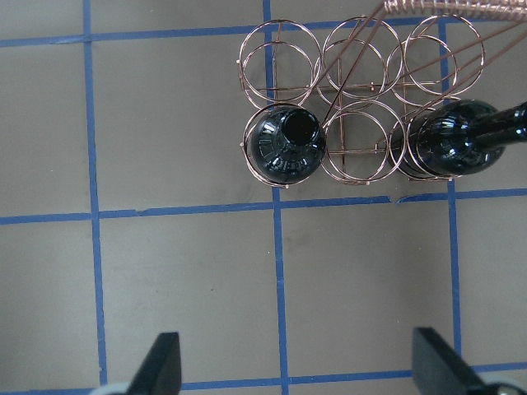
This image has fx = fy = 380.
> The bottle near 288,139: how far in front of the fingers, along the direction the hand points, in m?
0.108
